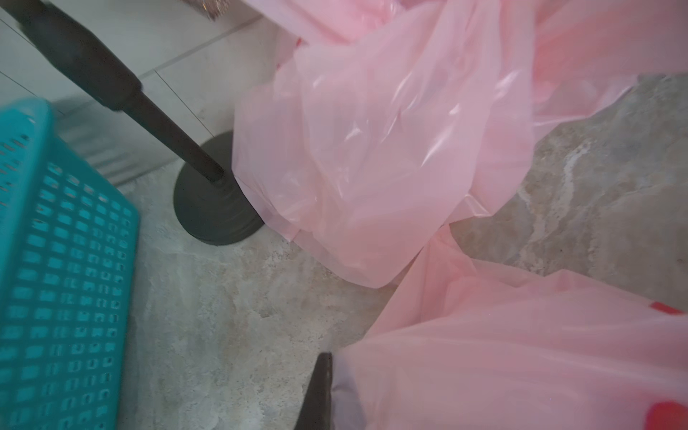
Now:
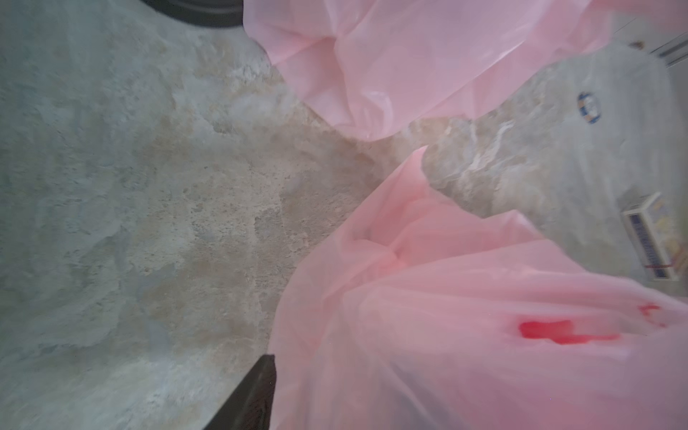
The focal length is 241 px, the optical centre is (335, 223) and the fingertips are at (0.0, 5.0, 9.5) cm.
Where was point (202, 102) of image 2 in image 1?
[251, 298]
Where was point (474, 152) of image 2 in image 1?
[532, 216]
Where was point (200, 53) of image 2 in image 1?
[244, 260]
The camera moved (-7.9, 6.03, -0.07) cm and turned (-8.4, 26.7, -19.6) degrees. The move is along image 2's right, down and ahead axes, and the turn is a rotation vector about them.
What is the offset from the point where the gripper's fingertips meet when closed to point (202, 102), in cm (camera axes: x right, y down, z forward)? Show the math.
Same point in image 1: (251, 298)
Lens distortion: small
Corrected for the turn = (251, 298) rotated by (8.4, -26.7, 19.6) degrees = (69, 215)
Parallax in x = 69 − 202 = -133 px
Pixels from centre = 69 − 335 = -266 px
Depth = (focal length × move right − pixels from centre × move ahead) / parallax = (241 × (-7.9) − (-266) × (-0.07)) / (-133) = (-1903.9 − 18.62) / (-133) = -1922.52 / (-133) = 14.5 cm
Right of the camera ≈ -8.0 cm
Down from the camera ≈ -6.8 cm
Offset = (right, down, depth) − fingertips = (-8.0, -6.8, 14.5) − (0.0, 5.0, 9.5) = (-8.0, -11.8, 5.0) cm
Between the fingers? no
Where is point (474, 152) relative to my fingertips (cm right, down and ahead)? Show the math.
Same point in image 1: (532, 216)
Lens distortion: small
Corrected for the turn = (532, 216) rotated by (8.4, -26.7, 19.6) degrees = (389, 222)
Parallax in x = 389 − 474 = -85 px
Pixels from centre = 389 − 335 = 54 px
Depth = (focal length × move right − pixels from centre × move ahead) / parallax = (241 × (-7.9) − 54 × (-0.07)) / (-85) = (-1903.9 − (-3.78)) / (-85) = -1900.12 / (-85) = 22.4 cm
Right of the camera ≈ 13.0 cm
Down from the camera ≈ -6.2 cm
Offset = (right, down, depth) − fingertips = (13.0, -6.2, 22.4) − (0.0, 5.0, 9.5) = (13.0, -11.2, 12.9) cm
Between the fingers? no
